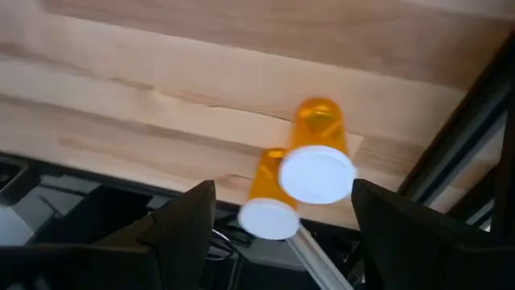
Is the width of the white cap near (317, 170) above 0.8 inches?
Yes.
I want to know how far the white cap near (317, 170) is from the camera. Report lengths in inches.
6.1 inches.
